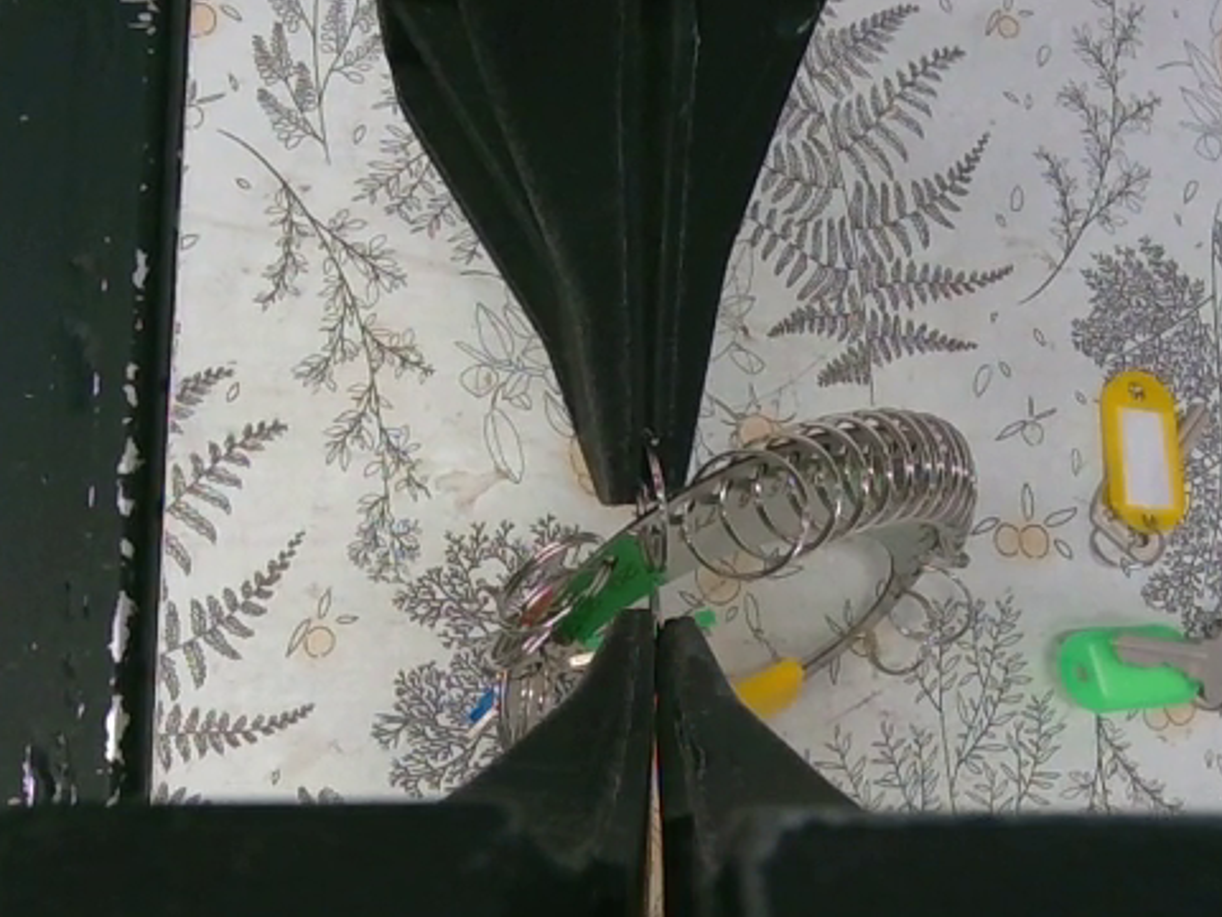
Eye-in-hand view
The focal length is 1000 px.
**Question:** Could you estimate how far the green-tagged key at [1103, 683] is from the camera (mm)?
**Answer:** 259

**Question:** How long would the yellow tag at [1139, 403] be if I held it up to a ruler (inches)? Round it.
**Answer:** 2

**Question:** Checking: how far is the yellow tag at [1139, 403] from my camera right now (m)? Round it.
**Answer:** 0.29

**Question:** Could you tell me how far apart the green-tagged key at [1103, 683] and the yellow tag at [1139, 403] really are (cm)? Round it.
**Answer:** 8

